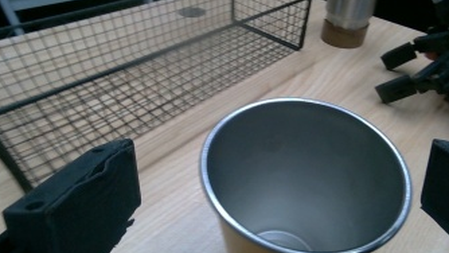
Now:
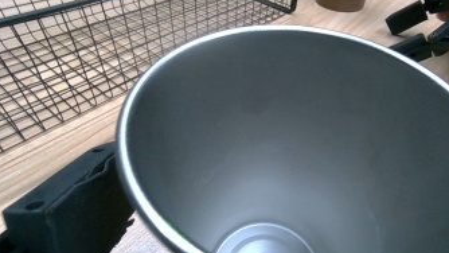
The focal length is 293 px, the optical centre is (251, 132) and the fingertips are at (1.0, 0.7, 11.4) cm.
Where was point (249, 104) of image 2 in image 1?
[268, 145]
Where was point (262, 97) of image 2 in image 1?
[277, 140]
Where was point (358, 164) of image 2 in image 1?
[342, 187]
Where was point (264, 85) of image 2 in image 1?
[278, 133]
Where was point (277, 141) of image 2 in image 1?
[286, 170]
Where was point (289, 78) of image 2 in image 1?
[295, 128]
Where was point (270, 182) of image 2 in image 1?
[281, 198]
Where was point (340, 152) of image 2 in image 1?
[330, 178]
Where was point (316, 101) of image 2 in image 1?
[313, 143]
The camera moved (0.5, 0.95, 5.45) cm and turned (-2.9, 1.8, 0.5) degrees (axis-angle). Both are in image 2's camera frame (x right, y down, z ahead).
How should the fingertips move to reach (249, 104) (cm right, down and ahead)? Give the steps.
Same point in image 1: (268, 145)
Lens distortion: small
Corrected for the turn = (268, 145) rotated by (2.9, -1.8, -0.5) degrees = (259, 130)
Parallax in y = 130 - 104 = 26 px
Pixels from centre = 130 - 132 = -2 px
Depth = (focal length * move down - pixels from centre * move ahead) / parallax = (293 * 0.95 - (-2) * 5.45) / 26 = (278.35 - (-10.9)) / 26 = 289.25 / 26 = 11.1 cm
Right of the camera = (x - centre x) * depth / focal length = (249 - 251) * 11.1 / 293 = -0.1 cm
Down from the camera = (y - centre y) * depth / focal length = (104 - 132) * 11.1 / 293 = -1.1 cm
Offset = (right, down, depth) - fingertips = (-0.1, -1.1, 11.1) - (1.0, 0.7, 11.4) = (-1.1, -1.8, -0.3) cm
Would closing now pinch that exact spot? maybe
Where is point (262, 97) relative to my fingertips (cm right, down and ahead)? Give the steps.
Same point in image 1: (277, 140)
Lens distortion: small
Corrected for the turn = (277, 140) rotated by (2.9, -1.8, -0.5) degrees = (268, 125)
Parallax in y = 125 - 97 = 28 px
Pixels from centre = 125 - 132 = -7 px
Depth = (focal length * move down - pixels from centre * move ahead) / parallax = (293 * 0.95 - (-7) * 5.45) / 28 = (278.35 - (-38.15)) / 28 = 316.5 / 28 = 11.3 cm
Right of the camera = (x - centre x) * depth / focal length = (262 - 251) * 11.3 / 293 = 0.4 cm
Down from the camera = (y - centre y) * depth / focal length = (97 - 132) * 11.3 / 293 = -1.3 cm
Offset = (right, down, depth) - fingertips = (0.4, -1.3, 11.3) - (1.0, 0.7, 11.4) = (-0.6, -2.0, -0.1) cm
Would closing now pinch that exact spot? no
